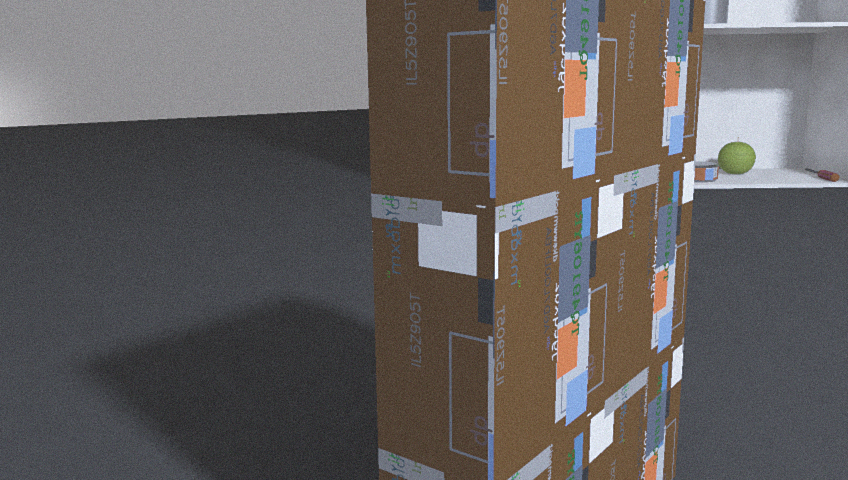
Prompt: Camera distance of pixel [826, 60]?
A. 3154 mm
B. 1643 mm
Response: B

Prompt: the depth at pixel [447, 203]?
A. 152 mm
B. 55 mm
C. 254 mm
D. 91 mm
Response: C

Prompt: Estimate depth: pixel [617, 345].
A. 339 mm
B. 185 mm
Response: A

